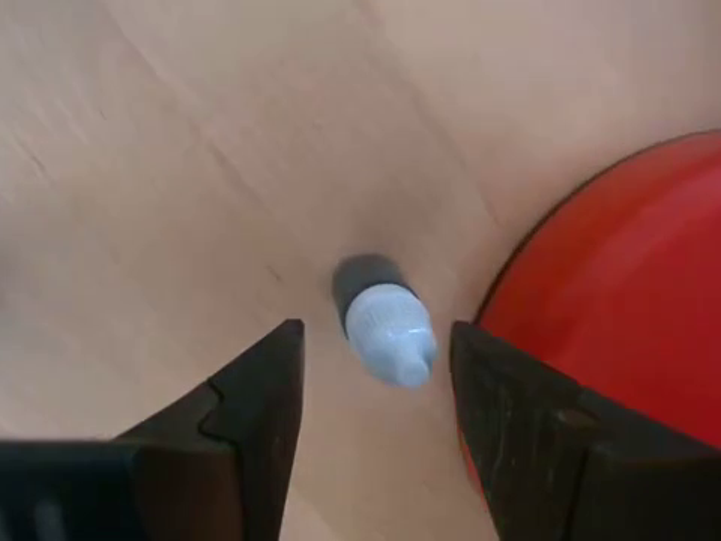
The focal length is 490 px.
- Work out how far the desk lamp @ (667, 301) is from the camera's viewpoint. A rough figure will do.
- 112 mm.
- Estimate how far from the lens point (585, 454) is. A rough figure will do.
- 64 mm.
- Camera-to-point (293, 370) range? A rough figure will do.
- 87 mm.
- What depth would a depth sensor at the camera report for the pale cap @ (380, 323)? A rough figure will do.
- 98 mm.
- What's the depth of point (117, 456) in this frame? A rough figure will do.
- 34 mm.
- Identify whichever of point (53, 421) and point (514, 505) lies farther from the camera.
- Point (53, 421).
